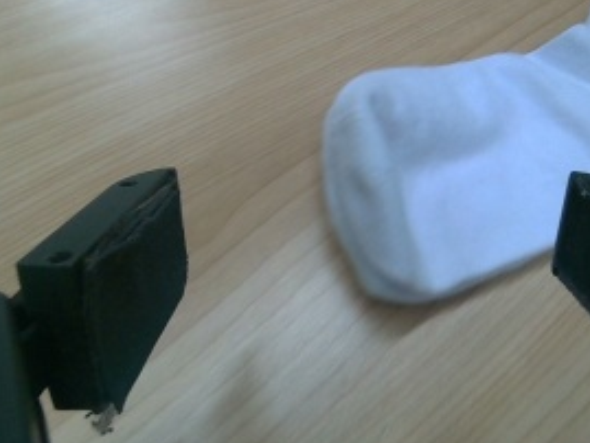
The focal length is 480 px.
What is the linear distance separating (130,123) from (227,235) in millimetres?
66

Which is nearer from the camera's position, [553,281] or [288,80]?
[553,281]

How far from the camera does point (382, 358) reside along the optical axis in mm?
144

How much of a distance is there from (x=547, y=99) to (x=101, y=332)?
174 millimetres

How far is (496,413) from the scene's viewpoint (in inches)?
5.28

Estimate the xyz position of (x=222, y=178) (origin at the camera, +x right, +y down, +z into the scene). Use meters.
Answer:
(-0.026, -0.016, 0.179)

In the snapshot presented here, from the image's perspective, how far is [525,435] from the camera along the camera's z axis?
5.14 inches

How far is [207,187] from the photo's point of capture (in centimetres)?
17.7

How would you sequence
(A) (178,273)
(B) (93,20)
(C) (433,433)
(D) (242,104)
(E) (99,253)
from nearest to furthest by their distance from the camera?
(E) (99,253) → (A) (178,273) → (C) (433,433) → (D) (242,104) → (B) (93,20)

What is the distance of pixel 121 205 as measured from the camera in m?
0.087

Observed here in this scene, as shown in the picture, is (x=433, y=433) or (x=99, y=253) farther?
(x=433, y=433)

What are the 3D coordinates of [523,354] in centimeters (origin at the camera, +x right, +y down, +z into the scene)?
(7.1, 4.1, 14.2)

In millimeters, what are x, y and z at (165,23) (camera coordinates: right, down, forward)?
(-59, -92, 224)

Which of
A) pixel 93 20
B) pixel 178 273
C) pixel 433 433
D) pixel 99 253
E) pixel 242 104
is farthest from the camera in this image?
pixel 93 20

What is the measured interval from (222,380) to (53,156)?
108 millimetres

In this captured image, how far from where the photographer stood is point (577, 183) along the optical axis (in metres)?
0.091

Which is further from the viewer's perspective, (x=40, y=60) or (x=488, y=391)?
(x=40, y=60)

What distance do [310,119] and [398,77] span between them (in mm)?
41

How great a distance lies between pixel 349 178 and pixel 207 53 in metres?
0.100

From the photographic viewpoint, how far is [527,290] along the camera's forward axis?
152 millimetres

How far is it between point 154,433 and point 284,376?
0.038 metres

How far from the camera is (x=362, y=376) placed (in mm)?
142

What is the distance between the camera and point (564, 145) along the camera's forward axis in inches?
6.54
